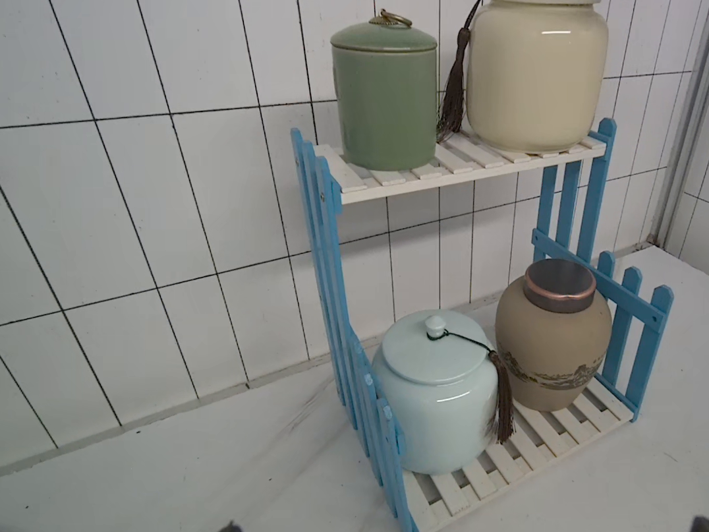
What is the range offset of the point at 689,322 behind the point at 106,490? Roughly 89 millimetres farther from the camera.
Measure how far the point at 106,490 and the point at 258,26 are from each other. Estimated: 425 millimetres.
Tell me by how much the point at 158,329 is farther from the camera than the point at 694,478. Close to 168 millimetres.
Where along the depth axis is the point at 645,189, counting from the camera? I'd say 735 millimetres.
How far is the point at 694,478 located from the point at 158,329? I'd say 586 millimetres.
Of the point at 375,27 and the point at 258,26, which is a longer way from the camera? The point at 258,26 is further.
Please compute the straight-line distance between the point at 689,322 and the point at 645,189. That's roughly 278 millimetres.
